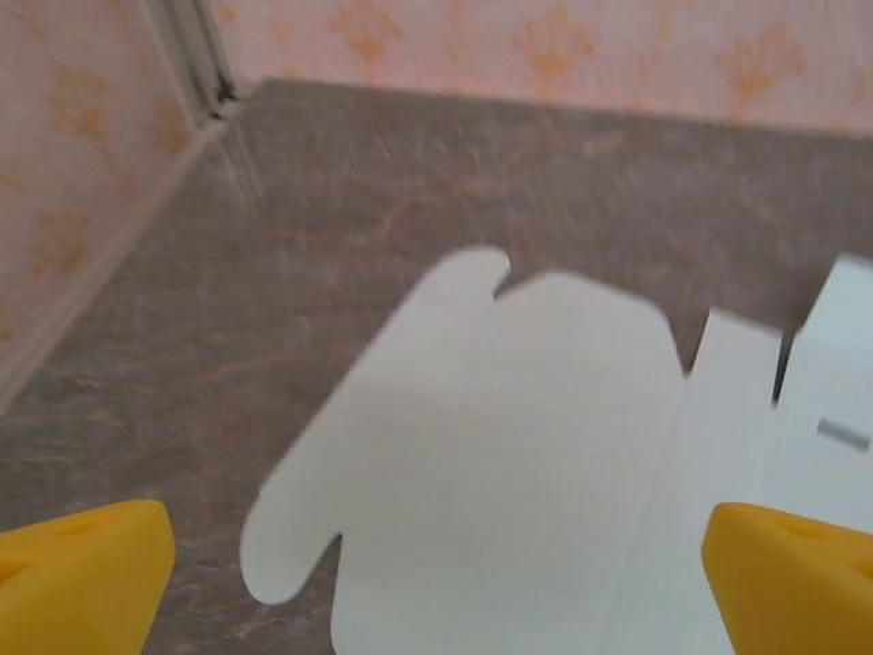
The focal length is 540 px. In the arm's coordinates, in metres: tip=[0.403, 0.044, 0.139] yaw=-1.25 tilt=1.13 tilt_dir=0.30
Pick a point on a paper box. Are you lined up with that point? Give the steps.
Paper box: pixel (508, 450)
Where the gripper would land, going straight down: (431, 647)
Gap right in the image ≈ 0.034 m
Gap up in the image ≈ 0.076 m
Image right, in the arm's axes = (cos(yaw), sin(yaw)) = (cos(-1.25), sin(-1.25)) = (0.315, -0.949)
Image up, in the arm's axes = (-sin(yaw), cos(yaw)) = (0.949, 0.315)
Move = gap right · image right + gap up · image up = 0.034 · (0.315, -0.949) + 0.076 · (0.949, 0.315) = (0.083, -0.008) m
Target = tip + move = (0.403, 0.044) + (0.083, -0.008) = (0.486, 0.036) m
Length of the move = √(0.083² + (-0.008)²) = 0.083 m
Lined up (within 0.02 m)? 0.083 ≥ 0.02, so no
